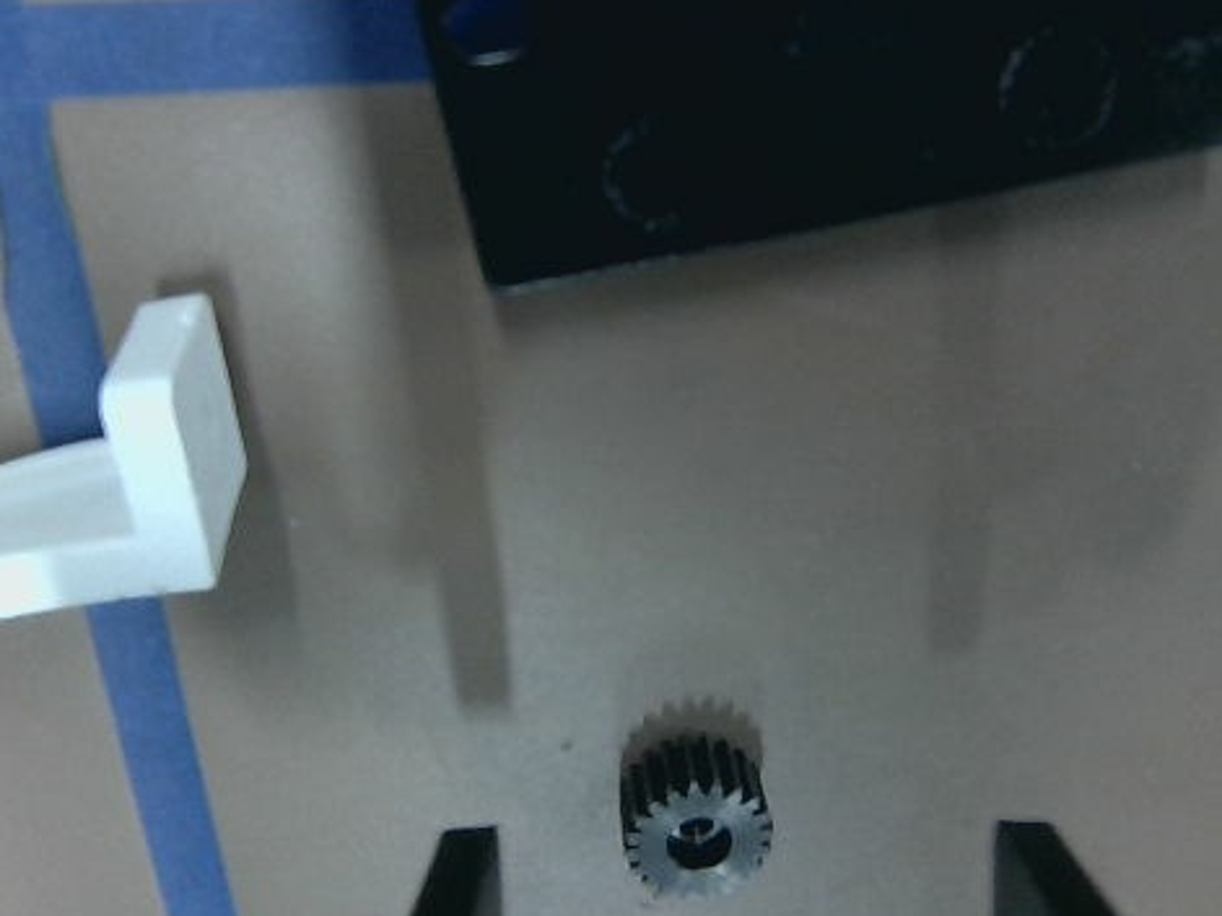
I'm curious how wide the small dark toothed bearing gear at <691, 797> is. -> 2.1 centimeters
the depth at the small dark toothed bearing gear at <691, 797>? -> 16.8 centimeters
